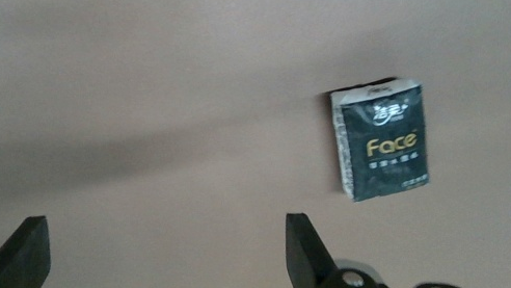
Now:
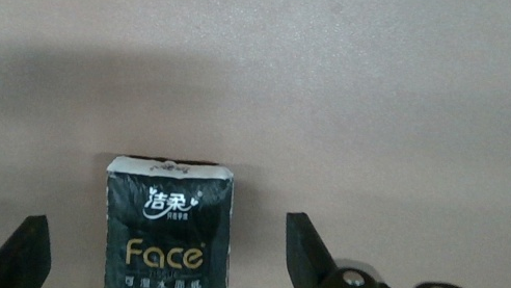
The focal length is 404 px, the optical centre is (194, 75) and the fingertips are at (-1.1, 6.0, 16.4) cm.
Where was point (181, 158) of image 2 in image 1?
[370, 81]
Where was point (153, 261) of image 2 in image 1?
[387, 149]
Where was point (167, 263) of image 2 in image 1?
[396, 147]
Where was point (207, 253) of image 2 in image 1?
[418, 134]
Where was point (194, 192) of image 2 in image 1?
[403, 100]
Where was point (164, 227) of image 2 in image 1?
[389, 127]
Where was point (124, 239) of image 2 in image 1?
[363, 142]
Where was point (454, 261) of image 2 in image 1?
out of view
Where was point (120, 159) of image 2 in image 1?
[341, 94]
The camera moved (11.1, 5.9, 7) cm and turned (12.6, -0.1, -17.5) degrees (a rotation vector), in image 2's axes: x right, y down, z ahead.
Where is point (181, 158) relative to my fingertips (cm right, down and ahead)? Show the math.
Same point in image 1: (370, 81)
Lens distortion: small
Without the rotation = (370, 81) rotated by (-12.6, 0.1, 17.5) degrees = (354, 226)
Parallax in x = 354 - 181 = 173 px
Pixels from centre = 354 - 194 = 160 px
Depth = (focal length * move right - pixels from centre * move ahead) / parallax = (404 * 11.1 - 160 * 7) / 173 = (4484.4 - 1120) / 173 = 3364.4 / 173 = 19.4 cm
Right of the camera = (x - centre x) * depth / focal length = (181 - 194) * 19.4 / 404 = -0.6 cm
Down from the camera = (y - centre y) * depth / focal length = (158 - 75) * 19.4 / 404 = 4.0 cm
From the fingertips = (right, down, depth) - fingertips = (-0.6, 4.0, 19.4) - (-1.1, 6.0, 16.4) = (0.5, -2.0, 3.0) cm
Between the fingers? no
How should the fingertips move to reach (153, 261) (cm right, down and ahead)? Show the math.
Same point in image 1: (387, 149)
Lens distortion: small
Without the rotation = (387, 149) rotated by (-12.6, 0.1, 17.5) degrees = (356, 307)
Parallax in x = 356 - 153 = 203 px
Pixels from centre = 356 - 194 = 162 px
Depth = (focal length * move right - pixels from centre * move ahead) / parallax = (404 * 11.1 - 162 * 7) / 203 = (4484.4 - 1134) / 203 = 3350.4 / 203 = 16.5 cm
Right of the camera = (x - centre x) * depth / focal length = (153 - 194) * 16.5 / 404 = -1.7 cm
Down from the camera = (y - centre y) * depth / focal length = (261 - 75) * 16.5 / 404 = 7.6 cm
From the fingertips = (right, down, depth) - fingertips = (-1.7, 7.6, 16.5) - (-1.1, 6.0, 16.4) = (-0.6, 1.6, 0.1) cm
Between the fingers? maybe
